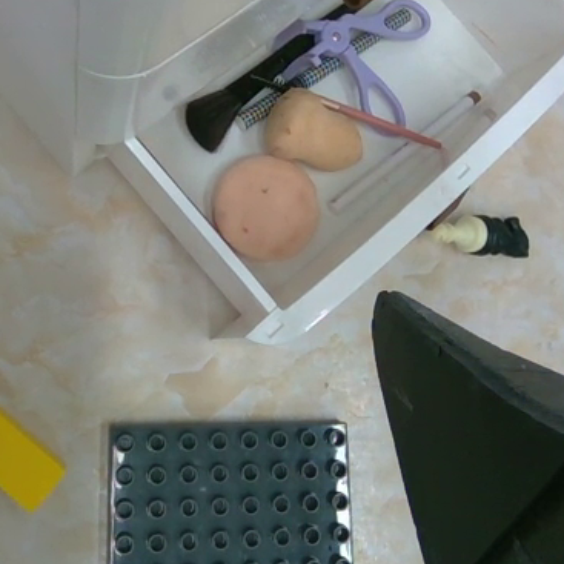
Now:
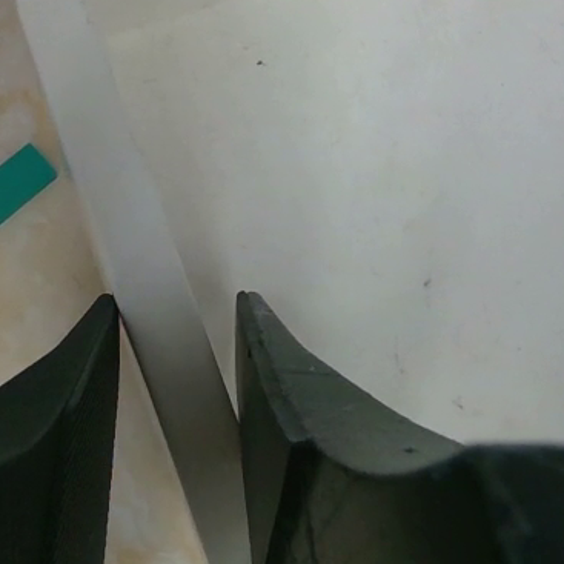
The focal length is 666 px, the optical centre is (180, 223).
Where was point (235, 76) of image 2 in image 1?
out of view
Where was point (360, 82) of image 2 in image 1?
out of view
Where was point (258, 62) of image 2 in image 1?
out of view
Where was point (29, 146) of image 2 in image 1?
out of view
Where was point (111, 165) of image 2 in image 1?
out of view
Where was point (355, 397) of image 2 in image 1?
on the gripper
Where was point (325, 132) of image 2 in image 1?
out of view
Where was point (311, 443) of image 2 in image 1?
on the gripper
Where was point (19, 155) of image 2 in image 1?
out of view
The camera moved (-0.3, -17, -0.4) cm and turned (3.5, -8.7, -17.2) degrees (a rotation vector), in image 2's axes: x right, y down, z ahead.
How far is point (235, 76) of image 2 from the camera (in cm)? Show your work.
In image 1: out of view, so can't triangulate
Depth by eye ≈ 17.1 cm
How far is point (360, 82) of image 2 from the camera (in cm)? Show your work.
In image 1: out of view, so can't triangulate
Depth by eye ≈ 17.3 cm
